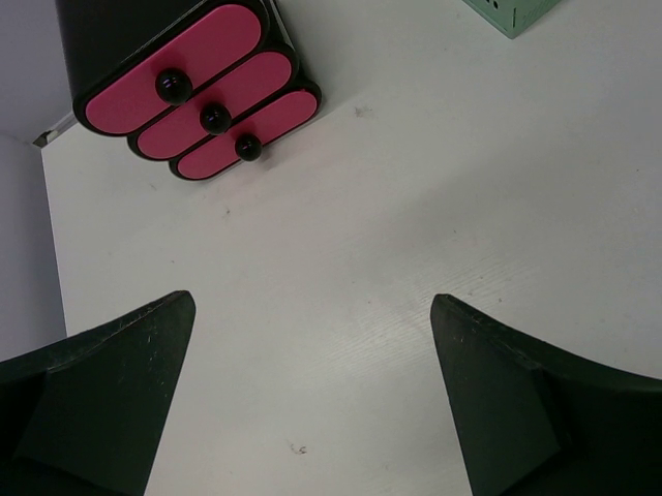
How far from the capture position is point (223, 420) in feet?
1.398

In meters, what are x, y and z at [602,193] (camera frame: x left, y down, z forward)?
(-0.234, -0.052, 0.339)

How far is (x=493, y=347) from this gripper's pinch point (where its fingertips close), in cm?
7.1

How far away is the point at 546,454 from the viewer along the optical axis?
0.073 meters

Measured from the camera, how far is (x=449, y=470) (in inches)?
13.30

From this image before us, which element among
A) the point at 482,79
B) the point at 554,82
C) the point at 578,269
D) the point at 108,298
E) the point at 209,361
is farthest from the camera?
the point at 108,298

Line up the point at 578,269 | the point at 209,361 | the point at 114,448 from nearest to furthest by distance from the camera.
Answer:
the point at 114,448, the point at 578,269, the point at 209,361

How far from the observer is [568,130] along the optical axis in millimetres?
360

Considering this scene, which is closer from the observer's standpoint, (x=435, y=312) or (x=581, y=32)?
(x=435, y=312)

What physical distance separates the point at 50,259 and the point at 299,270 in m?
0.411

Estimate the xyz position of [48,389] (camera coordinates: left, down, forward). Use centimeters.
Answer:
(5.1, 2.4, 7.3)

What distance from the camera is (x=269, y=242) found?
45.3 centimetres

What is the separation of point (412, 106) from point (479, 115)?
69 millimetres

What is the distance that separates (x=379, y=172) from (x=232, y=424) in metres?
0.305

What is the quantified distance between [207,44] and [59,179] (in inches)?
16.88

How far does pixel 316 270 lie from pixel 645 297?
0.284m

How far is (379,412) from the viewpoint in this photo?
1.211ft

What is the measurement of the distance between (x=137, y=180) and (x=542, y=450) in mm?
582

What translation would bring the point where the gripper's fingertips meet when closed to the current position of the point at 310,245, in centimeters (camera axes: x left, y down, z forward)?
(1.2, -2.6, 28.4)

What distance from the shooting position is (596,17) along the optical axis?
1.222 ft

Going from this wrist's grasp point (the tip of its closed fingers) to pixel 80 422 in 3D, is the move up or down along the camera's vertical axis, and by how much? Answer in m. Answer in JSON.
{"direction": "down", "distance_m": 0.018}

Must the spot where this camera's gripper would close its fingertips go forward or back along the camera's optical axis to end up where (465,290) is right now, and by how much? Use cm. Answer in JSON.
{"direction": "forward", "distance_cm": 21.5}

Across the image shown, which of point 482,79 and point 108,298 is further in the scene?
point 108,298

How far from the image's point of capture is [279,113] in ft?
1.421

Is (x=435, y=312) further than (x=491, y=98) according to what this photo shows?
No

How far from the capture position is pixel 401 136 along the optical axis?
0.420 m

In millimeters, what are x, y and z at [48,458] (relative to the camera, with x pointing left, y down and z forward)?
(51, 37, 73)
